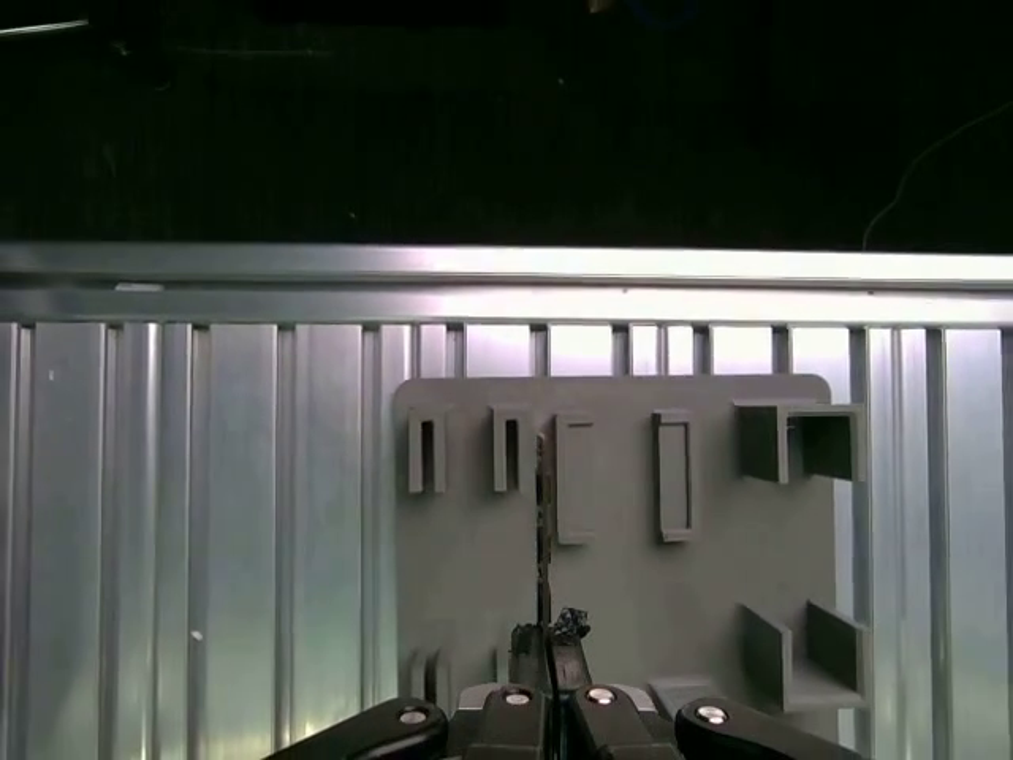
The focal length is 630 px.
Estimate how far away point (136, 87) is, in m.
1.039
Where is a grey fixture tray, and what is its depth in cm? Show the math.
Location: (694, 494)
Opposite edges: (398, 548), (833, 543)
Span in the image = √((833 - 398)² + (548 - 543)²) = 435 px
Real span ≈ 20.6 cm
Depth = focal length · real span / span in the image = 630 · 20.6 / 435 = 29.8 cm
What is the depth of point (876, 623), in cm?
30.5
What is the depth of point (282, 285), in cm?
29.4
